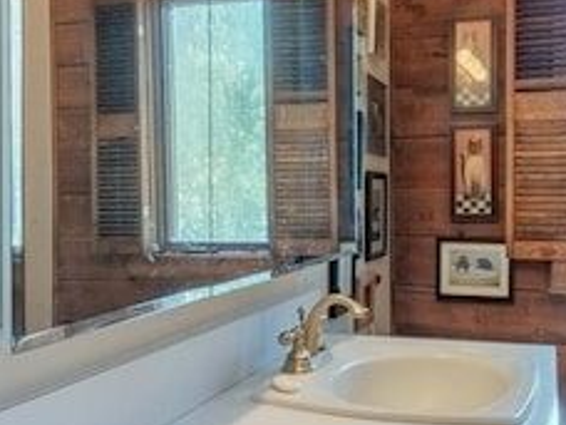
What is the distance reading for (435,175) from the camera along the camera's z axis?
2515 mm

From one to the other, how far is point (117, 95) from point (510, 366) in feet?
3.05

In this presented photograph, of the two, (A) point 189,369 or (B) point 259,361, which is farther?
(B) point 259,361

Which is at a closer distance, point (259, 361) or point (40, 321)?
point (40, 321)

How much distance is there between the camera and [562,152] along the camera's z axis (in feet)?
7.55

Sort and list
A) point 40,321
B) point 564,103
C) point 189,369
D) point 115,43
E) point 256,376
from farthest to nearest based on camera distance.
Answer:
point 564,103
point 256,376
point 189,369
point 115,43
point 40,321

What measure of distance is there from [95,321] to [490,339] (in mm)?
1887

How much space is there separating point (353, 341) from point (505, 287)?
3.29ft

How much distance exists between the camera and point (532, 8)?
2332 millimetres

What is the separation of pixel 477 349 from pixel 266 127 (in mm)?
660

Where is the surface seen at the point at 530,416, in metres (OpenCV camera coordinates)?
(0.39, 0.32, 1.11)

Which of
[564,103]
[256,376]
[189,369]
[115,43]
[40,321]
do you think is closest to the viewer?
[40,321]

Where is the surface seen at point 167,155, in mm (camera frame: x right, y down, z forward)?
(-170, -88, 1102)

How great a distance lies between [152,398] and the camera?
1.08m

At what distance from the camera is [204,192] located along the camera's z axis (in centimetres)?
121

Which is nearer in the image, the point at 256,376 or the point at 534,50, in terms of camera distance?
the point at 256,376

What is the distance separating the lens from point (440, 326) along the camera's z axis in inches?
99.6

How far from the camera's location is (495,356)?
1481 millimetres

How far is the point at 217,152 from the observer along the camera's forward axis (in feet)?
4.14

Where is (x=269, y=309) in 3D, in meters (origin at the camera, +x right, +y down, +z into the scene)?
(-0.02, 0.20, 1.50)

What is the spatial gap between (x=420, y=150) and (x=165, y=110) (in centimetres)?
158

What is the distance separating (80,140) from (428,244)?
1838 millimetres

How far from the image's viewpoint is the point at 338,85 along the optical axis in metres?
1.80
